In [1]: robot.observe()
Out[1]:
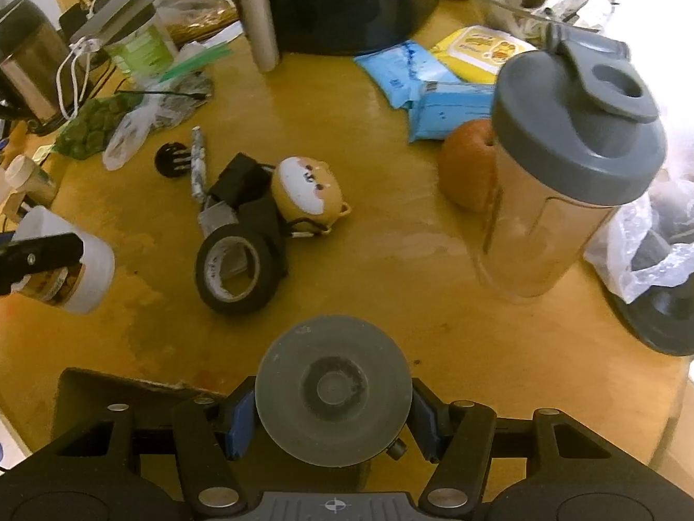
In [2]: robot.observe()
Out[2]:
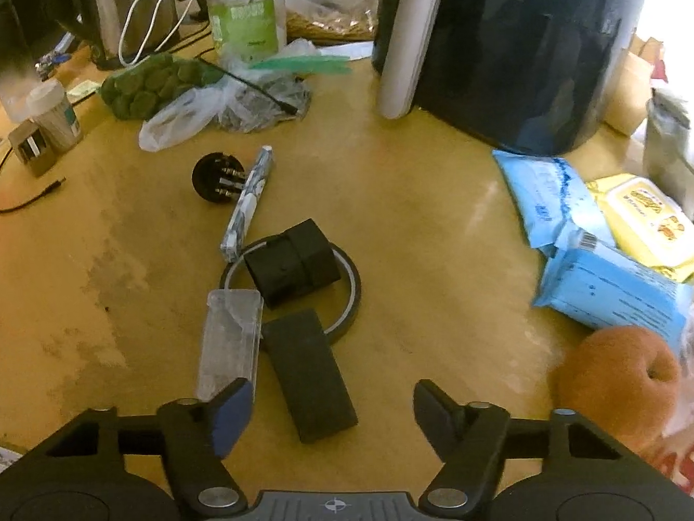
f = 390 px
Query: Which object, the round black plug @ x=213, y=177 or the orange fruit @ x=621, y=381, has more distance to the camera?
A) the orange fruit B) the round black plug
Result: B
